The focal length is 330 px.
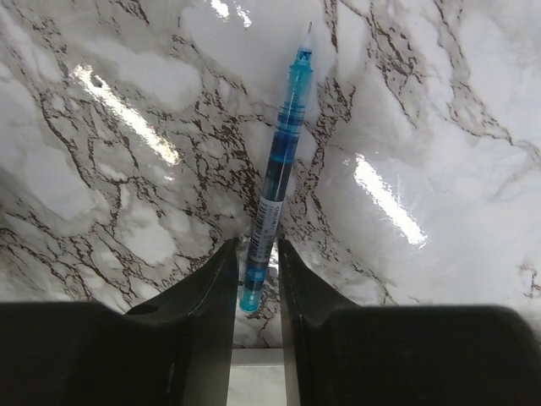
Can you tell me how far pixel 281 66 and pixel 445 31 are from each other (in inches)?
2.34

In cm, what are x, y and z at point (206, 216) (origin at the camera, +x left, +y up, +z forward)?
(2.9, -0.4, 14.5)

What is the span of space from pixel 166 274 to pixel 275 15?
0.120 m

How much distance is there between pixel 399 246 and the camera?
154mm

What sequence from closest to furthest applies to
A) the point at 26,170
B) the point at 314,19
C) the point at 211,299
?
the point at 211,299 → the point at 314,19 → the point at 26,170

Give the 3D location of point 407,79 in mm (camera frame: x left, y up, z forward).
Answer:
(-51, 48, 123)

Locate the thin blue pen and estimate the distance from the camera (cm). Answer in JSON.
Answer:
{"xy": [283, 148], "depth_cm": 12.4}

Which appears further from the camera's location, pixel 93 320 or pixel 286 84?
pixel 286 84

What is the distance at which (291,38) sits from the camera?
11.7cm

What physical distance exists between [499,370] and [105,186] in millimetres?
144

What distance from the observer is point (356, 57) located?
119mm

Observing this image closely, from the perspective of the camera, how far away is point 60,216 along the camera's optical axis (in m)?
0.144

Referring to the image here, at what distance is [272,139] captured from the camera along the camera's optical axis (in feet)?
0.432

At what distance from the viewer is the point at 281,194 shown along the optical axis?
13.3 centimetres

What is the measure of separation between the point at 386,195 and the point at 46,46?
14.2cm

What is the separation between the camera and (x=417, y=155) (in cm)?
13.6

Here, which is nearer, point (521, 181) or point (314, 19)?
point (314, 19)

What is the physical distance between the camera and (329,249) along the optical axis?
0.154m
